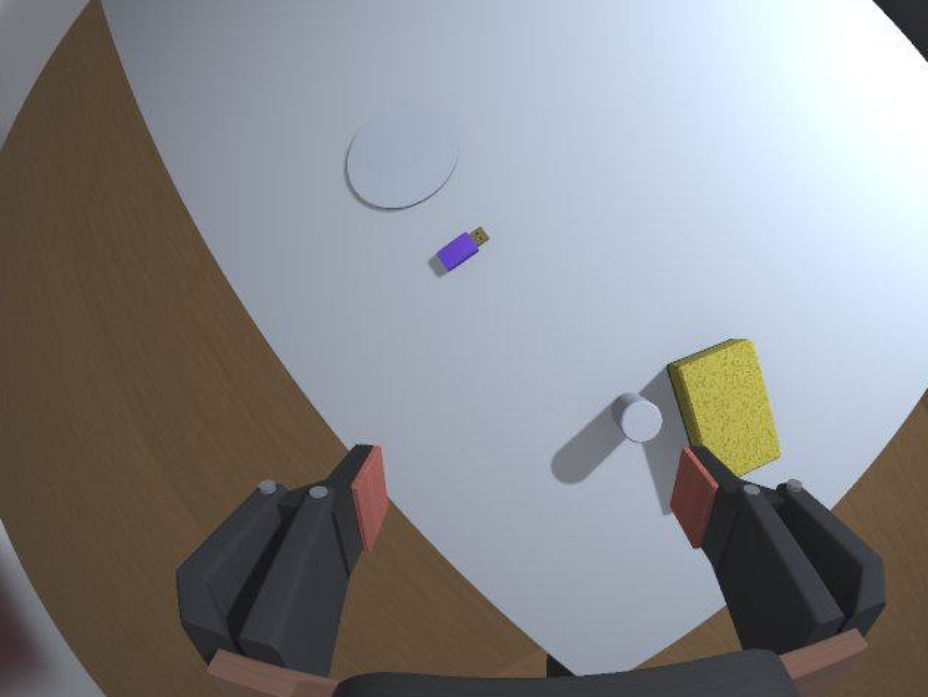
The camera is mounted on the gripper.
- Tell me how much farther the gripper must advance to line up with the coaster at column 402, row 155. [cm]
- roughly 25.5 cm
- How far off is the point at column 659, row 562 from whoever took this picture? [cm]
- roughly 32.9 cm
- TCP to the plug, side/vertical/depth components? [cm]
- 4.3 cm to the left; 6.4 cm up; 22.5 cm forward
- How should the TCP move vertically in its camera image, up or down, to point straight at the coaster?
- up
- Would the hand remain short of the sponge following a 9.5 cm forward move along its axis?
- yes
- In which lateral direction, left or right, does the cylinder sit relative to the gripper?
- right
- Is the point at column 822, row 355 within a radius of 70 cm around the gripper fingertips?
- yes
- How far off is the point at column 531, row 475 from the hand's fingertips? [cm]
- roughly 21.7 cm
